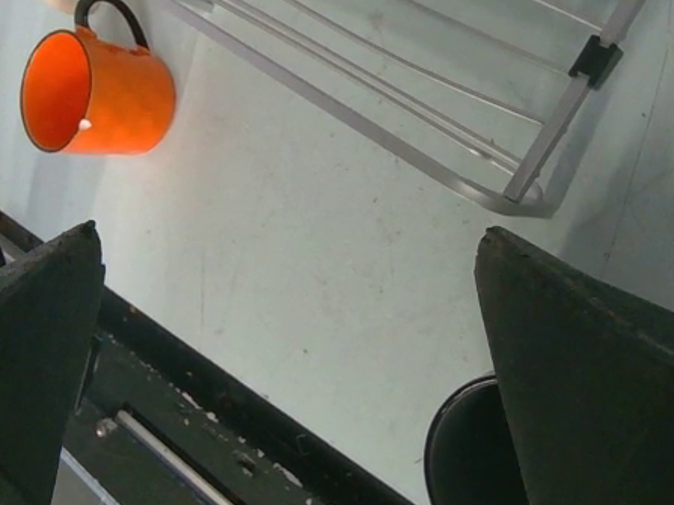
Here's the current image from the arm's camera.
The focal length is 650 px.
If the cup at x=95, y=91 slid sideways at a constant speed, which way, right or left, would get it out of the photo sooner?
left

Does hugging the left side of the frame give more or less clearance from the cup at x=95, y=91 than hugging the right side?
less

